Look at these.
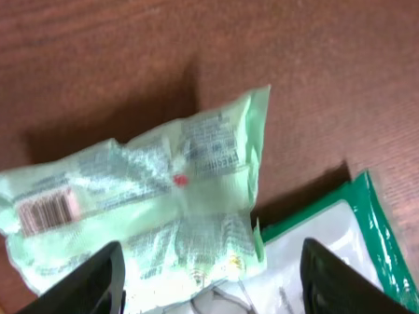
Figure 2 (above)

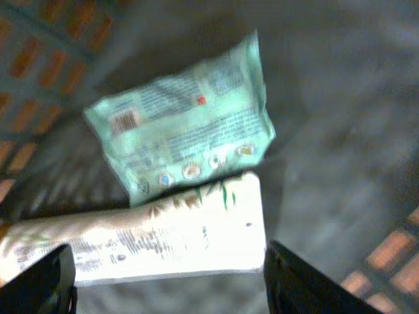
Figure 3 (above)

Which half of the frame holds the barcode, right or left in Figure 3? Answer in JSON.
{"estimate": "left"}
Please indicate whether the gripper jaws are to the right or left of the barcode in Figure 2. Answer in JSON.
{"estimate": "right"}
